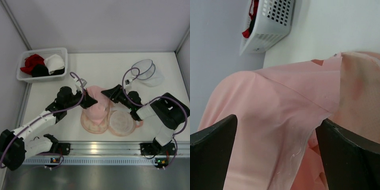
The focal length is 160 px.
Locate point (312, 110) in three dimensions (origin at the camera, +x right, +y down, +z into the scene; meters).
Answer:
(0.027, 0.015, 0.154)

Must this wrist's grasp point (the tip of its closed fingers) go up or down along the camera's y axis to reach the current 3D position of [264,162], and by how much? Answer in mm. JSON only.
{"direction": "down", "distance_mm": 44}

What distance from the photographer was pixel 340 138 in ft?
0.300

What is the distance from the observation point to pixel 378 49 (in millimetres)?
184

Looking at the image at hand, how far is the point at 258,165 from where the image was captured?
149 millimetres

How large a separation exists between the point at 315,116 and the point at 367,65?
0.100 m

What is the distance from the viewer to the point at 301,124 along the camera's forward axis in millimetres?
145

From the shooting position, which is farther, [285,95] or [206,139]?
[285,95]

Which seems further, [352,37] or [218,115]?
[352,37]

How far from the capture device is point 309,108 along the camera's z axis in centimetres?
15.5

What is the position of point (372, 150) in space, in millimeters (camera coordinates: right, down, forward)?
(39, 25, 69)

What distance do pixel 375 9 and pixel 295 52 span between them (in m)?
0.212

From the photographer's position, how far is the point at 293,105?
155 millimetres

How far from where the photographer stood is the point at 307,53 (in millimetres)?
335

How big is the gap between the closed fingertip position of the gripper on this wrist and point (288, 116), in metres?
0.013

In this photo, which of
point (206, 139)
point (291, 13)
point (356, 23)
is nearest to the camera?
point (206, 139)

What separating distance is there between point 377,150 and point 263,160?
0.360 ft

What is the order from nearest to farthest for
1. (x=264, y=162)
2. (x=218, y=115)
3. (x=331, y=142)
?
(x=331, y=142) → (x=264, y=162) → (x=218, y=115)

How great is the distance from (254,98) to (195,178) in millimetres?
98

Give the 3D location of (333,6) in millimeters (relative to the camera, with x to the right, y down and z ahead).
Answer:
(87, -157, 278)

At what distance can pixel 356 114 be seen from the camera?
0.194 m

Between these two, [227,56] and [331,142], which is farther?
[227,56]

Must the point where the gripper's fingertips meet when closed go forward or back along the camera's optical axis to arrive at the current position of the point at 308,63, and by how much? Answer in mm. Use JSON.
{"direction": "forward", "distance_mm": 30}

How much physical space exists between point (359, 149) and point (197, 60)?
0.722m

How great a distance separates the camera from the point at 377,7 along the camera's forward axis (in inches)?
7.71

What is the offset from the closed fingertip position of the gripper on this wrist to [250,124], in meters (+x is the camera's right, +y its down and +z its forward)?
(-0.026, 0.008, 0.007)

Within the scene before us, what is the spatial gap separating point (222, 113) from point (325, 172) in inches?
4.66
